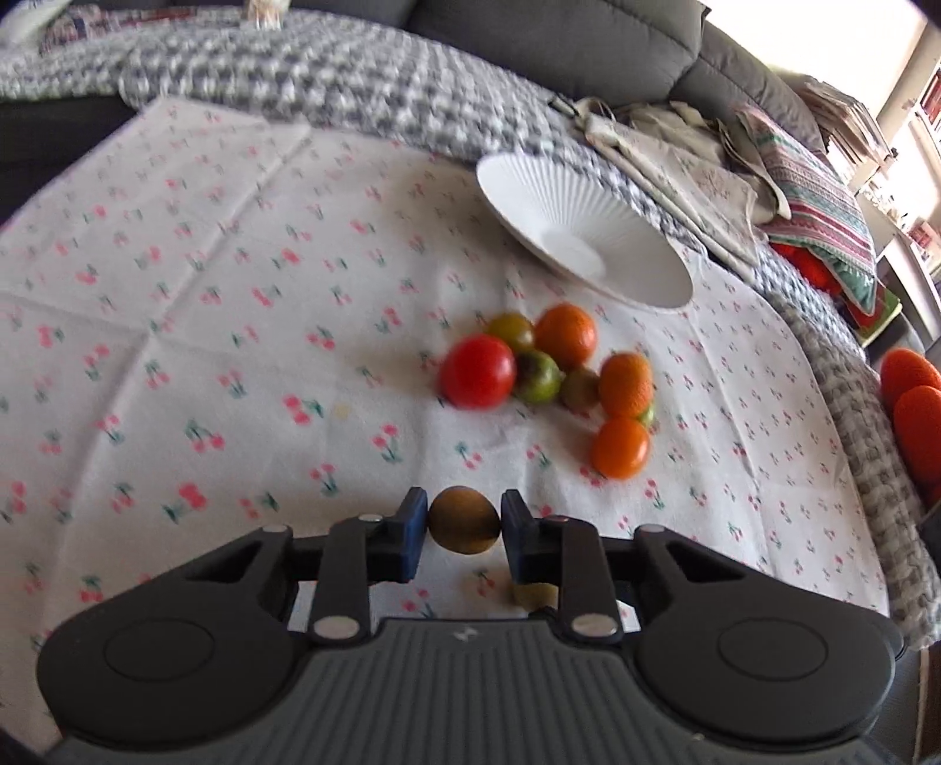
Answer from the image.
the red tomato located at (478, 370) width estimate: 4 cm
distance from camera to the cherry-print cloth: 21 cm
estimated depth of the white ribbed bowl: 40 cm
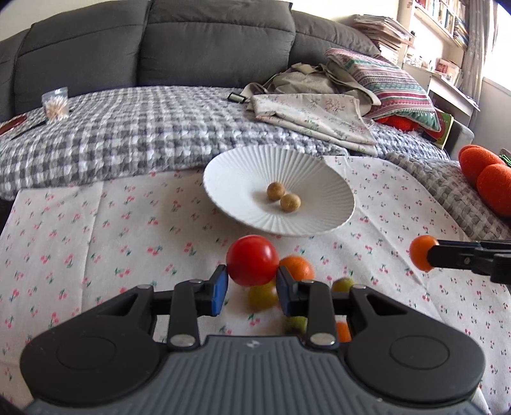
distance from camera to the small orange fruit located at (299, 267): 22 cm
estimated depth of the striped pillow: 58 cm
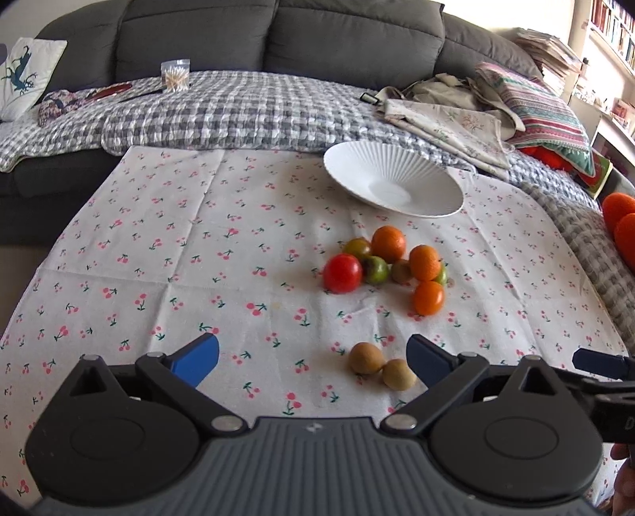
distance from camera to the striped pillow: 58 cm
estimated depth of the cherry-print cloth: 31 cm
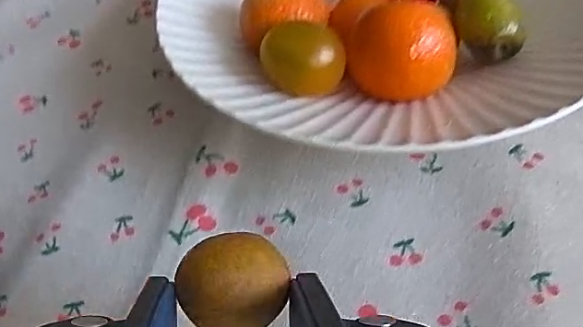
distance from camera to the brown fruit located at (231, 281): 13 cm
